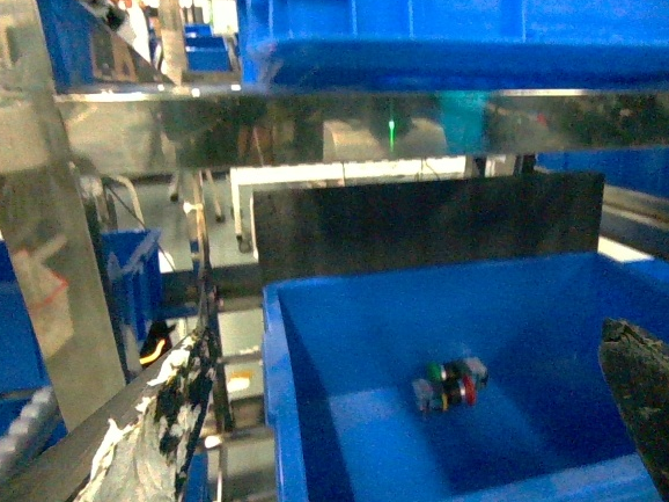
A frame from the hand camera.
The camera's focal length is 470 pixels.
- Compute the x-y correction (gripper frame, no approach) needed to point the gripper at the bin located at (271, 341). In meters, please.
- You'd move 0.100 meters left and 0.233 meters down.
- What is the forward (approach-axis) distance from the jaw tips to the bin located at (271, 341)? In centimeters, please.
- I'd say 24.6 centimeters.
